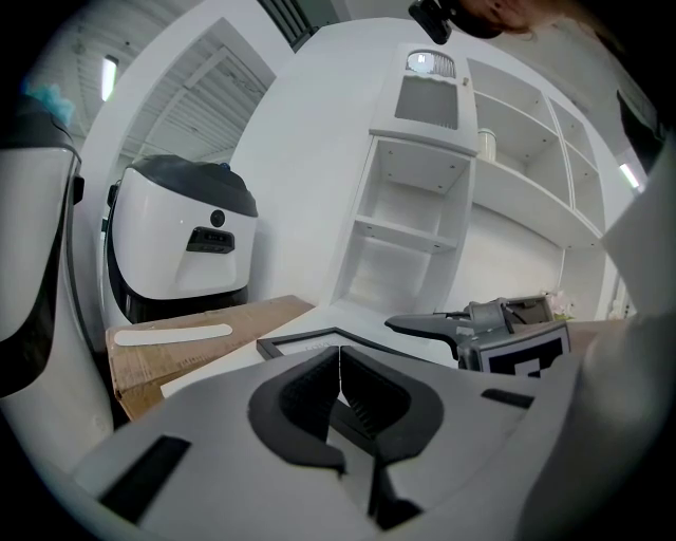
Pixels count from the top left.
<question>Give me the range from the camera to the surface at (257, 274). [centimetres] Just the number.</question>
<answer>83.1</answer>
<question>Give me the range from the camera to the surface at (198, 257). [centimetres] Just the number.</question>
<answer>38.5</answer>
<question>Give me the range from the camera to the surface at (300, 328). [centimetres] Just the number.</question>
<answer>28.2</answer>
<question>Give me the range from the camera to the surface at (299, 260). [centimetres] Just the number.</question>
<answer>74.5</answer>
